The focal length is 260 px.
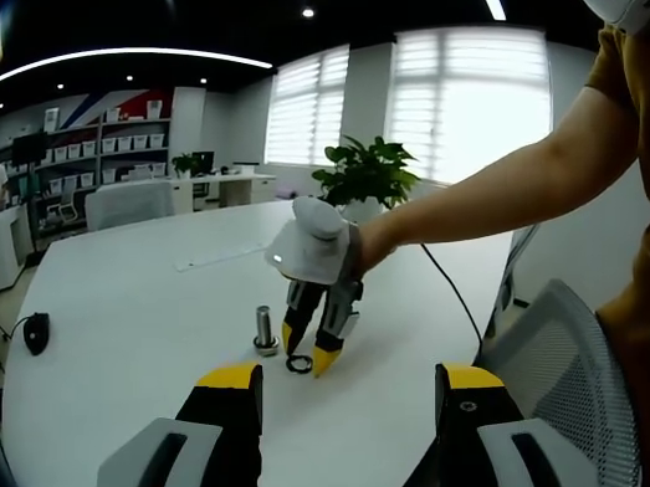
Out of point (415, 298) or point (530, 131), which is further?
point (530, 131)

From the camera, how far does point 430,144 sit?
2307mm

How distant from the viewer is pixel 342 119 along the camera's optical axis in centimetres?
295.1

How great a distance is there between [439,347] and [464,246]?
2.411 ft

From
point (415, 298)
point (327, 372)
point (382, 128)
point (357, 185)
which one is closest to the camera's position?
point (327, 372)

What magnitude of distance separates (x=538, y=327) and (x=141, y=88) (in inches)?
215.98

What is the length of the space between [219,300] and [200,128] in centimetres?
520.0

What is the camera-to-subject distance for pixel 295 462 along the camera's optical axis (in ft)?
0.577

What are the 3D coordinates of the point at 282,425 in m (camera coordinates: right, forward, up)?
(-0.045, 0.218, -0.183)

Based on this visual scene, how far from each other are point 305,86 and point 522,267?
3650 millimetres

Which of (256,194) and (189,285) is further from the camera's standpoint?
(256,194)

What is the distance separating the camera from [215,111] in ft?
15.025

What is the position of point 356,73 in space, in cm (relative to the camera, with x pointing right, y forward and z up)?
(34.9, 270.2, 206.7)

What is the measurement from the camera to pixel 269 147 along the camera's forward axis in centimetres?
415.9

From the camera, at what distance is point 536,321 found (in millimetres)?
264

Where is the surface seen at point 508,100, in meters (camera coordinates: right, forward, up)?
(1.609, 1.656, 1.310)

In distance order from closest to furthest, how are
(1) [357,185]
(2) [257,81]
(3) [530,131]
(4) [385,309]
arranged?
1. (4) [385,309]
2. (1) [357,185]
3. (3) [530,131]
4. (2) [257,81]

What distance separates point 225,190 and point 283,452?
2.829 meters

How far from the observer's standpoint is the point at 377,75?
8.248ft

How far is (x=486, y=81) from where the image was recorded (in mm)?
1756

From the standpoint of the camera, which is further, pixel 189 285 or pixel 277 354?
pixel 189 285

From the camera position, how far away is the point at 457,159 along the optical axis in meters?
2.142

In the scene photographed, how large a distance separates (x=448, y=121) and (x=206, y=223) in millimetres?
2292
